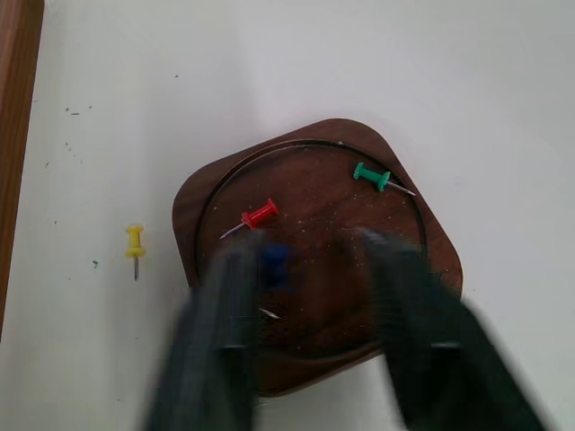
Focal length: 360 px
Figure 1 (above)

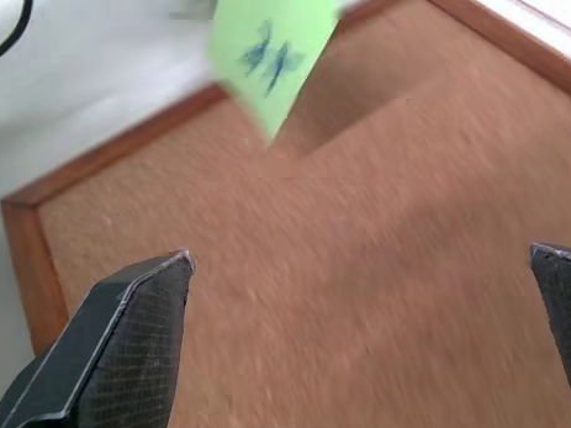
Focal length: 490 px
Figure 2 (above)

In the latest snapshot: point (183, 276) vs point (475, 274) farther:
point (475, 274)
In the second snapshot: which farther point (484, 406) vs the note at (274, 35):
note at (274, 35)
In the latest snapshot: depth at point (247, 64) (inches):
9
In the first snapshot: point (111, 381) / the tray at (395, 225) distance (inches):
5
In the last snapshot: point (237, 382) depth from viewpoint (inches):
8
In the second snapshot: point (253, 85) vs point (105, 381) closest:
point (105, 381)
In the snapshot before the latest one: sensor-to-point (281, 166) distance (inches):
6
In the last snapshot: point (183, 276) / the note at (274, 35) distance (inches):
6
